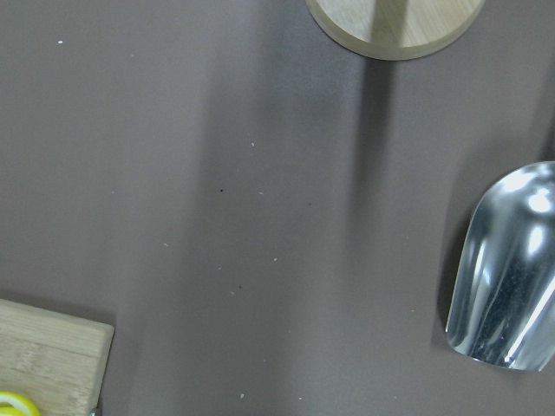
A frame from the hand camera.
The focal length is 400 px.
Prompt: How far does point [140, 110] lie from the point of view of this shot? (in centimeters)
Response: Approx. 32.6 cm.

Prompt: Find the distance between point [223, 314] and the camera. (in centimeters)
Response: Approx. 30.9 cm.

Prompt: Depth reading at point [414, 402]? (in centimeters)
Response: Approx. 29.8 cm.

Prompt: Compute the depth of point [11, 195] in camera coordinates. (in centimeters)
Response: Approx. 32.4 cm.

Prompt: How far off is point [381, 80] from whoever took this picture? (in centimeters)
Response: Approx. 32.1 cm.

Prompt: Give the depth of point [100, 359] relative to the camera. (in centimeters)
Response: Approx. 29.3 cm.

Prompt: depth from camera for point [482, 179]
(in centimeters)
Response: Approx. 31.0 cm.

